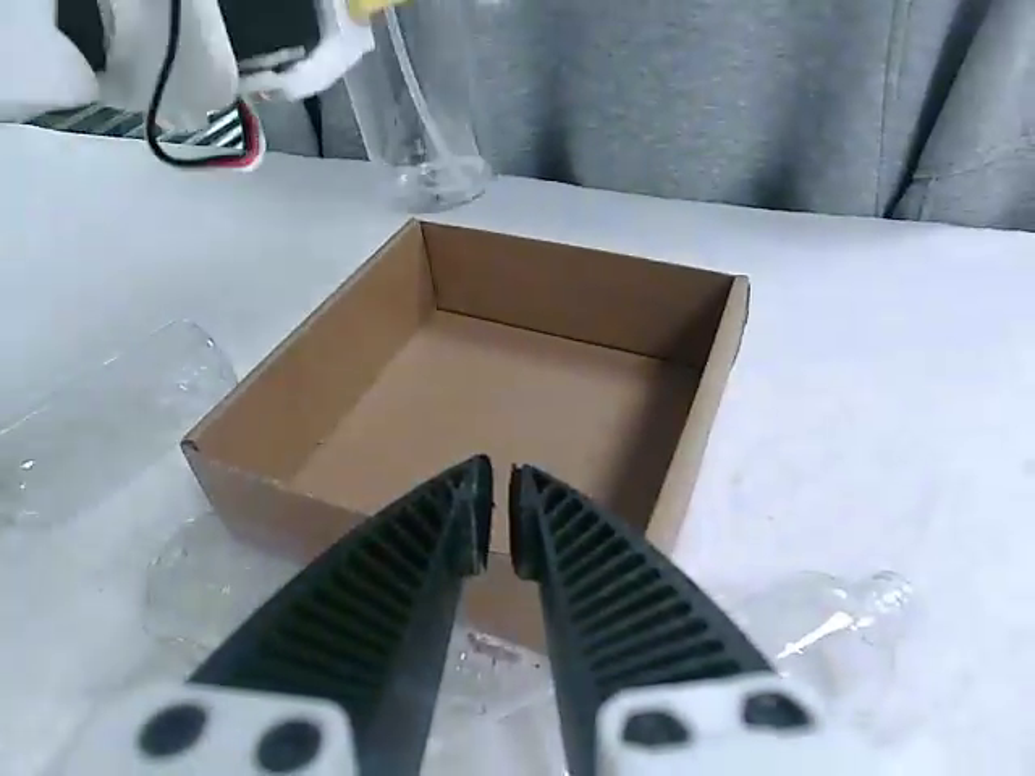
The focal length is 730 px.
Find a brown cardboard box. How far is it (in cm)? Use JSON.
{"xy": [576, 362], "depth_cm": 32.2}
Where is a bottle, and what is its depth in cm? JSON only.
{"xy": [828, 631], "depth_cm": 22.7}
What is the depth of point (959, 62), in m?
0.349
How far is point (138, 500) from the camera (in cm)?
27.8
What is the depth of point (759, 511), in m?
0.261
